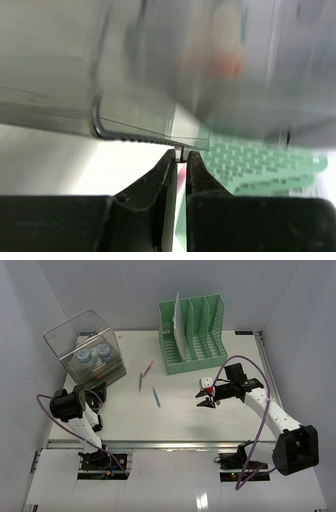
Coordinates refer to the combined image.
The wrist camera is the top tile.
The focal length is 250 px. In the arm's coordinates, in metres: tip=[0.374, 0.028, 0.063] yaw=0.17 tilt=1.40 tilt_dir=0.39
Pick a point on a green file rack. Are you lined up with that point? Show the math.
Green file rack: pixel (264, 166)
Going straight down, the gripper lands at: (112, 146)
Error right in the picture: about 0.257 m
Error up in the picture: about -0.261 m
Picture right, in the arm's axes = (cos(yaw), sin(yaw)) = (cos(0.17), sin(0.17)) = (0.986, 0.169)
Picture up, in the arm's axes = (-sin(yaw), cos(yaw)) = (-0.169, 0.986)
Move = error right * picture right + error up * picture up = 0.257 * (0.986, 0.169) + (-0.261) * (-0.169, 0.986) = (0.298, -0.214) m
Goal = tip + move = (0.374, 0.028) + (0.298, -0.214) = (0.672, -0.186) m
Distance to move = sqrt(0.298^2 + (-0.214)^2) = 0.367 m
Lined up (within 0.02 m)? 0.367 >= 0.02, so no
